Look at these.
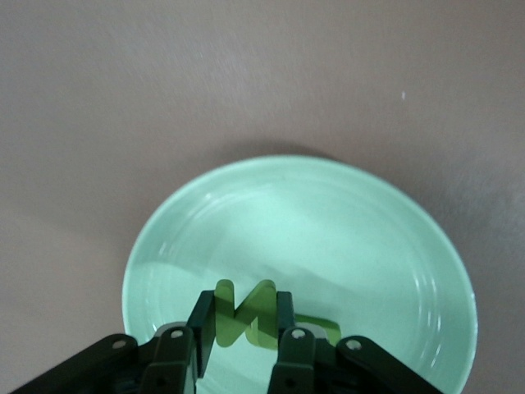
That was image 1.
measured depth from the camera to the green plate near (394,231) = 17.8 cm
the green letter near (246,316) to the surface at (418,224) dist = 9.9 cm
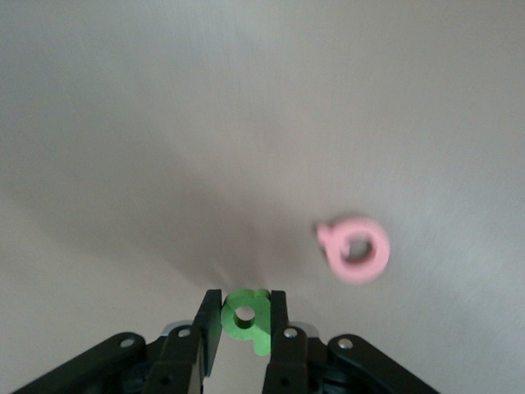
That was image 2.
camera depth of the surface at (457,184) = 16.4 cm
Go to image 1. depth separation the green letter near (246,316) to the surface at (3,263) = 7.8 cm
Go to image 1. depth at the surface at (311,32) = 17.0 cm
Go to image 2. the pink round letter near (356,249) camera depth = 17.3 cm
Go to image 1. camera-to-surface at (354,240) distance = 18.6 cm
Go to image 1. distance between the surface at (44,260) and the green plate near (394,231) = 23.6 cm
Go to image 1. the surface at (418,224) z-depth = 16.4 cm
